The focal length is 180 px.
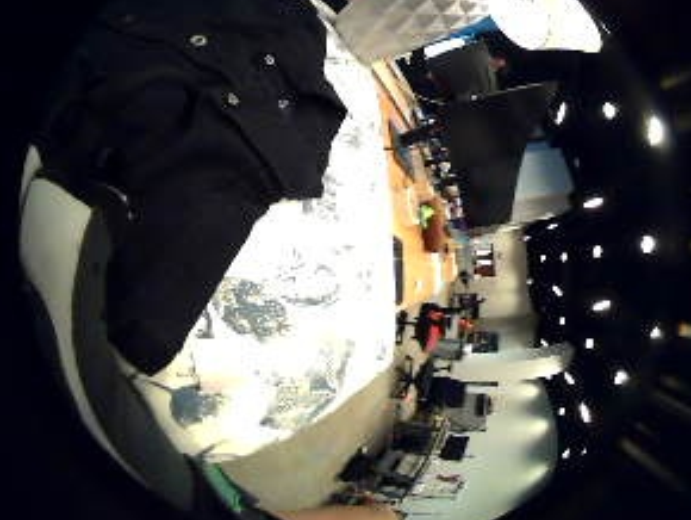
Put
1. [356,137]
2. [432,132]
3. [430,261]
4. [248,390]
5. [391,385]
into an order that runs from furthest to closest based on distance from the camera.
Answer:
[391,385] → [430,261] → [432,132] → [356,137] → [248,390]

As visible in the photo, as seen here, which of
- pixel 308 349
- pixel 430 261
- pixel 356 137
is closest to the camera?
pixel 308 349

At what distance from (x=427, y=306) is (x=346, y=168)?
227.4cm

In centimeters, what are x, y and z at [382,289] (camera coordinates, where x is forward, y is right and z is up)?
(28.8, 5.8, -4.8)

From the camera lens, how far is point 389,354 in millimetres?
316

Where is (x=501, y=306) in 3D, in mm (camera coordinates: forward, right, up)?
(4941, 5176, -1704)

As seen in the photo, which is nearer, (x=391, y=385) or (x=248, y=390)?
(x=248, y=390)

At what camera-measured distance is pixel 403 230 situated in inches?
20.65

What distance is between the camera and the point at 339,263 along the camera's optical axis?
8.00 inches

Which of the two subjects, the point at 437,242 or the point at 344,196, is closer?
the point at 344,196

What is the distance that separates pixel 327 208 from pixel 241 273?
0.110 metres

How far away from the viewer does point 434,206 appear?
26.66 inches

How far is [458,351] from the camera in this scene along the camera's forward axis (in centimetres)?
424.3

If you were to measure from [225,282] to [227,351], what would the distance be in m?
0.048

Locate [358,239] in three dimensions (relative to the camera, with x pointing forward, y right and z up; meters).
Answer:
(0.235, 0.017, 0.026)

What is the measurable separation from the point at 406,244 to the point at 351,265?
356 millimetres

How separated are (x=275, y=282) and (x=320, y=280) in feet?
0.167

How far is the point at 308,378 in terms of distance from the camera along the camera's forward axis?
0.163m

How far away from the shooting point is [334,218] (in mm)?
197

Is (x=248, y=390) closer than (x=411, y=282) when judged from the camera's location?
Yes

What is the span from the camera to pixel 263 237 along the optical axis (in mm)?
129

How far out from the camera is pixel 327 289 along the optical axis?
18.8cm

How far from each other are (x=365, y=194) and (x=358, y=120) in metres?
0.129
